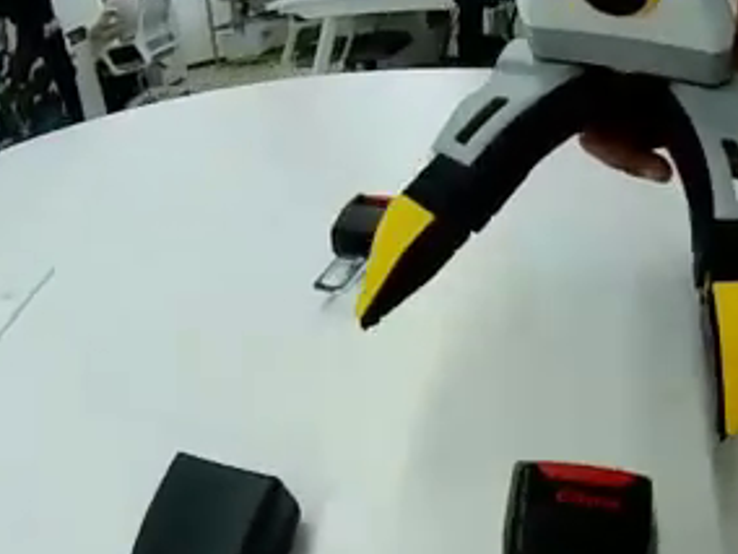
The spot at [375, 24] sits 238 centimetres from the camera.
Between the spot at [534, 316] and the spot at [663, 40], the lens is nearest to the spot at [663, 40].
The depth at the spot at [37, 209] is 54 centimetres.
Along the camera's viewing axis, the spot at [126, 269] is 38 centimetres out.
The 3D distance between the spot at [375, 24] and the spot at [37, 209] comes to 216 centimetres.
